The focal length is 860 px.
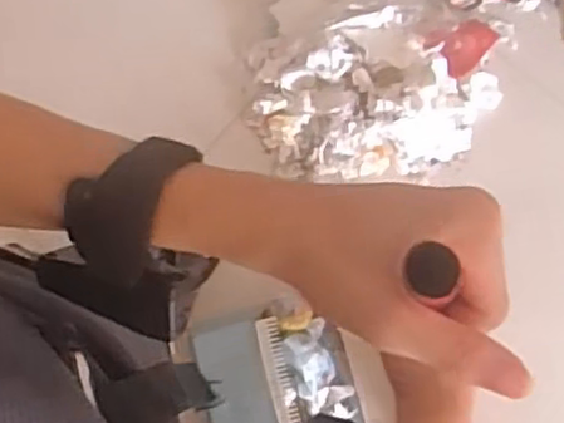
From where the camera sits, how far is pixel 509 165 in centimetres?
161.1

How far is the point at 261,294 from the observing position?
140.8 cm

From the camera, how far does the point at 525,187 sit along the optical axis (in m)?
1.62

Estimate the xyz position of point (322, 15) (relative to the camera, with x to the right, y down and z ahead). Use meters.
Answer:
(0.074, -0.357, 1.547)

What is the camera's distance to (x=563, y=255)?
5.302 feet

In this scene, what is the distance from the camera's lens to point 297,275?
0.35 m

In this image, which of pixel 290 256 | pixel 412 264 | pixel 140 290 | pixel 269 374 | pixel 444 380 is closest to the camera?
pixel 412 264

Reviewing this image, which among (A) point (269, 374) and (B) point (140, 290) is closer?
(B) point (140, 290)

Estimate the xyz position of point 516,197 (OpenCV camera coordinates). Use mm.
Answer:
(445, -26, 1615)

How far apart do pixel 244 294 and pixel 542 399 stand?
1.938ft

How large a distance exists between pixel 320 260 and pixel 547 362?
134.6cm

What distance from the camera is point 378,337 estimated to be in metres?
0.34

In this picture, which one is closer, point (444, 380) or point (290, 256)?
point (290, 256)

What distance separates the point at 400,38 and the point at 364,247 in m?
1.25

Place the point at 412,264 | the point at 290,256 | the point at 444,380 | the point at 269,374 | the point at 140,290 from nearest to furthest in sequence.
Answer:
the point at 412,264 → the point at 290,256 → the point at 140,290 → the point at 444,380 → the point at 269,374

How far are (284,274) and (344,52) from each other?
3.898 feet

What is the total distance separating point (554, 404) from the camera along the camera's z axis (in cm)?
155.9

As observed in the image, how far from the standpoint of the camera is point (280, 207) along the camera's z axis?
356mm

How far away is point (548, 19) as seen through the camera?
159.3cm

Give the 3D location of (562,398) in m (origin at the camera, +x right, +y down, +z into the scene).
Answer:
(0.507, 0.337, 1.560)

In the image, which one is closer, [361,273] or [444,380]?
[361,273]

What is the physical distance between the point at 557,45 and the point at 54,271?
1.38 m

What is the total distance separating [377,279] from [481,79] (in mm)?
1277
